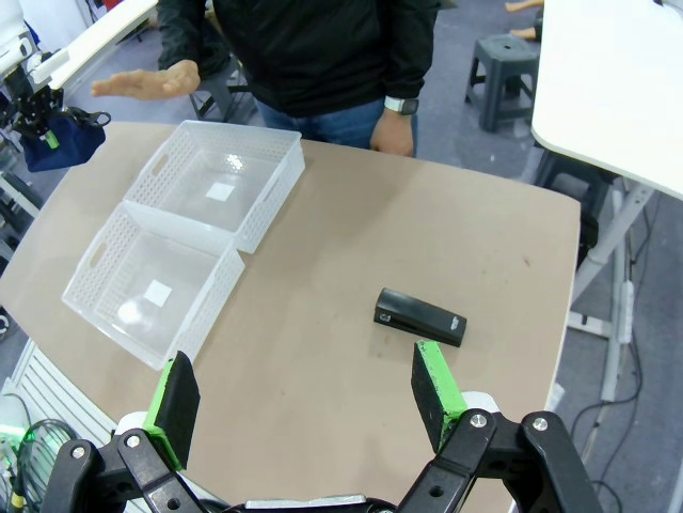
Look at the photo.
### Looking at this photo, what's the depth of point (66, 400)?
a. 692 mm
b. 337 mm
a

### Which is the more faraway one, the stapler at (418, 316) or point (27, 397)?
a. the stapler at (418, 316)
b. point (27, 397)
b

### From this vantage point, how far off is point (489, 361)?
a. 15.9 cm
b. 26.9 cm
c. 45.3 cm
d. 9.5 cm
c

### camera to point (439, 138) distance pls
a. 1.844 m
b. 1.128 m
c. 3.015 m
a

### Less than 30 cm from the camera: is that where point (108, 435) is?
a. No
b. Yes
a

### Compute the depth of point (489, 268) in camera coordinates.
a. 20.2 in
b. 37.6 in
a

